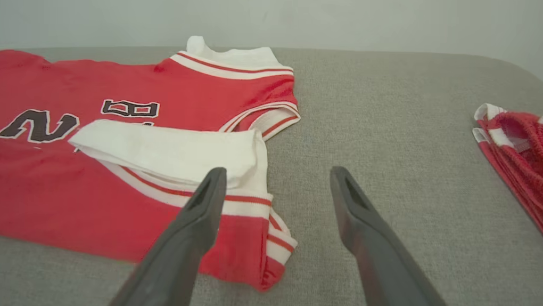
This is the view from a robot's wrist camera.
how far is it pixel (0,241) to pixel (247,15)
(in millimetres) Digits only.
503
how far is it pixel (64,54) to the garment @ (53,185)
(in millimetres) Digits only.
317
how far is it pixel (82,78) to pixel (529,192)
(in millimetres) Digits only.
445
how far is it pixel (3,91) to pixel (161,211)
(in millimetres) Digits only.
283
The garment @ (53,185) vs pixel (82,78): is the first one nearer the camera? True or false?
True.
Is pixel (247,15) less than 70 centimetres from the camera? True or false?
True.
